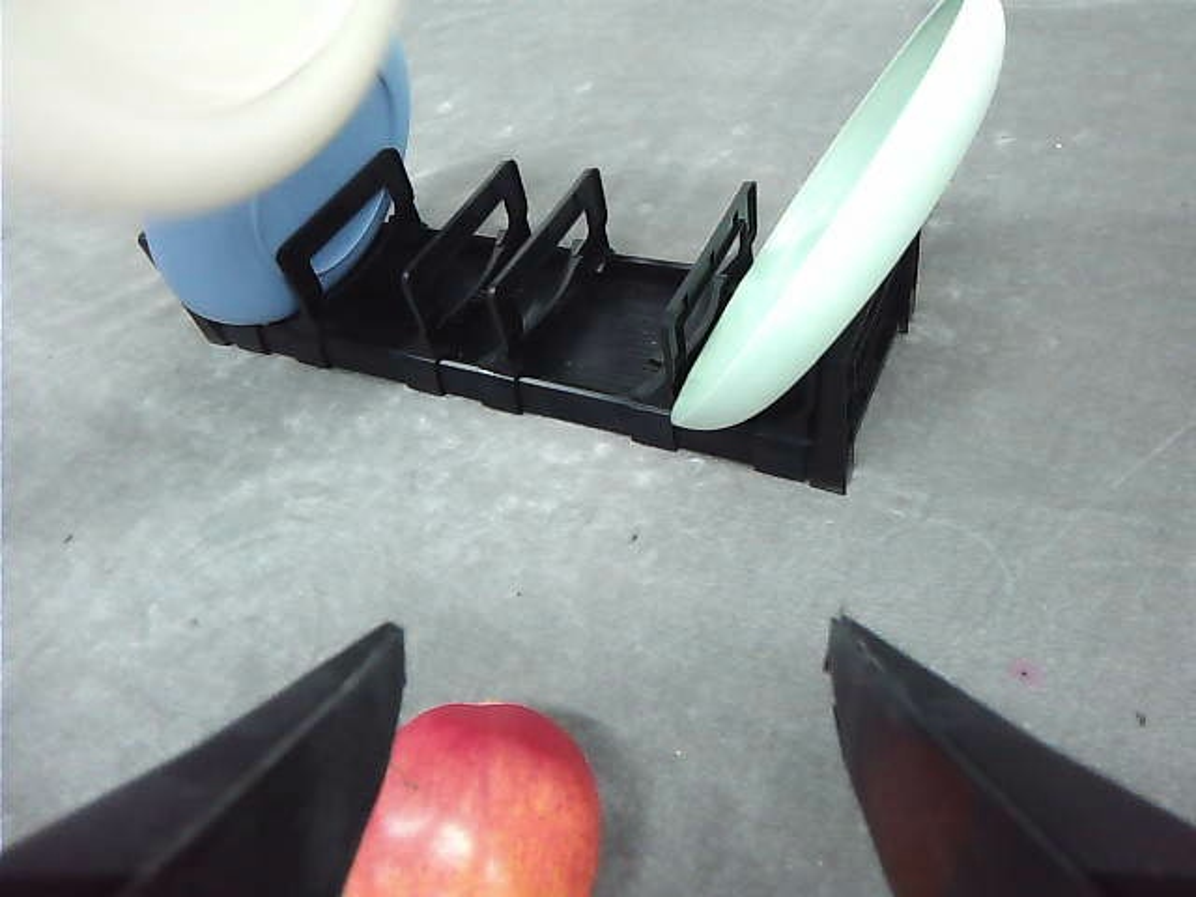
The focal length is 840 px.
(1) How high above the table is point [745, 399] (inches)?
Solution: 3 in
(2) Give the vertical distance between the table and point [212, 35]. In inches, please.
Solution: 8 in
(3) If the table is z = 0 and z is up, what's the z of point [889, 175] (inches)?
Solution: 6 in
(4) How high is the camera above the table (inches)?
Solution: 12 in
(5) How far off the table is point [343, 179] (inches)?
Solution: 3 in
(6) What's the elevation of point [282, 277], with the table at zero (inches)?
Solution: 2 in
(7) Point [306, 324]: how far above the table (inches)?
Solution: 1 in
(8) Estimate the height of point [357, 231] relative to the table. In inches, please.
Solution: 2 in
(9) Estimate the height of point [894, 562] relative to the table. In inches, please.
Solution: 0 in
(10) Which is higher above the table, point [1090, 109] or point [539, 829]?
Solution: point [539, 829]
